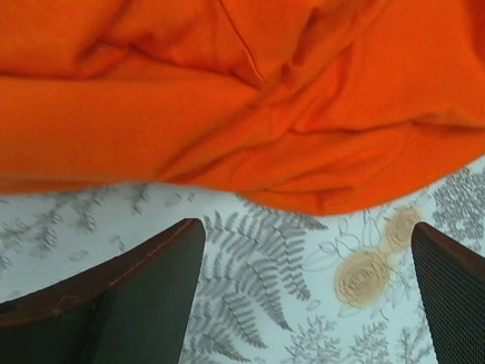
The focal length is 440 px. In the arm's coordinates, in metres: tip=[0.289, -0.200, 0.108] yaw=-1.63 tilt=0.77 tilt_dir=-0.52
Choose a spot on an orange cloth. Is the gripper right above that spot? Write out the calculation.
Orange cloth: pixel (310, 59)
Where the gripper would land: (248, 186)
Error right in the picture: about 0.027 m
Error up in the picture: about 0.061 m
Picture right, in the arm's axes = (cos(yaw), sin(yaw)) = (cos(-1.63), sin(-1.63)) = (-0.059, -0.998)
Picture up, in the arm's axes = (-sin(yaw), cos(yaw)) = (0.998, -0.059)
Move = error right * picture right + error up * picture up = 0.027 * (-0.059, -0.998) + 0.061 * (0.998, -0.059) = (0.059, -0.031) m
Goal = tip + move = (0.289, -0.200) + (0.059, -0.031) = (0.348, -0.231) m
Length of the move = sqrt(0.059^2 + (-0.031)^2) = 0.067 m
Lined up (within 0.02 m)? 0.067 >= 0.02, so no
